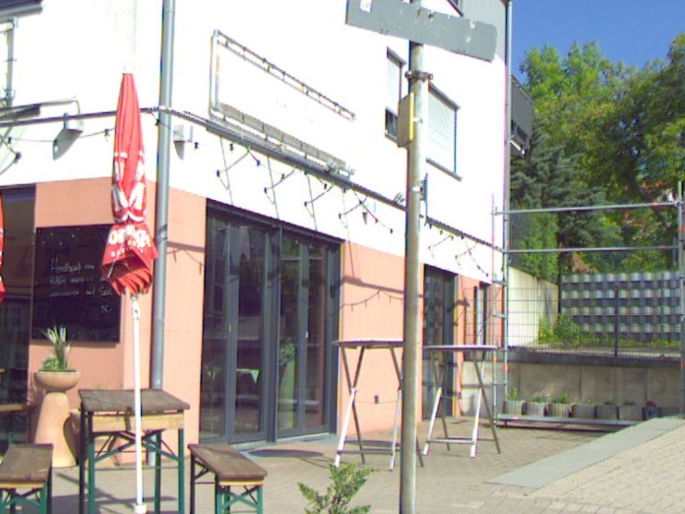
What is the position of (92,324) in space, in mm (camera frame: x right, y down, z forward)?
(-2188, 563, 8288)

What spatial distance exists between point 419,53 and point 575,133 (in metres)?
25.6

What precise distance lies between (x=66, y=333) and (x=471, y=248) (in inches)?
433

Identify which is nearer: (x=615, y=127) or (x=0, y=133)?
(x=0, y=133)

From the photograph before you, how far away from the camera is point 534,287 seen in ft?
75.2

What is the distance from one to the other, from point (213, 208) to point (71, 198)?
5.69ft

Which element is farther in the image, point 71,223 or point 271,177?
point 271,177

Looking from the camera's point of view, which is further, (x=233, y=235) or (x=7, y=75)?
(x=233, y=235)

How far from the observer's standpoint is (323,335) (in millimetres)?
12873

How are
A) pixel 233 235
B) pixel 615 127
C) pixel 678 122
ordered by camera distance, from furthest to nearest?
pixel 615 127 > pixel 678 122 > pixel 233 235

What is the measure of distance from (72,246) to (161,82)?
1.66m

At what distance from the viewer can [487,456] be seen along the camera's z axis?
33.0 feet

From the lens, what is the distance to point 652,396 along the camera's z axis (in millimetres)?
16523

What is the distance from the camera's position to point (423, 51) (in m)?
4.22

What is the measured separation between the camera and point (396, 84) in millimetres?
15056

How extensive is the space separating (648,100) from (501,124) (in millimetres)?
9095

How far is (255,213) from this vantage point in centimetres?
1064

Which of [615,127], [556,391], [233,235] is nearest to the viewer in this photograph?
[233,235]

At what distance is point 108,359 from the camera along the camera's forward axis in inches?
329

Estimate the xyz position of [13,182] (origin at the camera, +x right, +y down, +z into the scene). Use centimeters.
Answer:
(-314, -68, 898)

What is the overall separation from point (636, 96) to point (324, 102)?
18.2 metres

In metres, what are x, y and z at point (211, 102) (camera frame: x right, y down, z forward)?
(-1.32, -1.47, 9.67)

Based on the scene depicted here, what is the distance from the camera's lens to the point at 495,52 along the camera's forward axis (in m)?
4.39
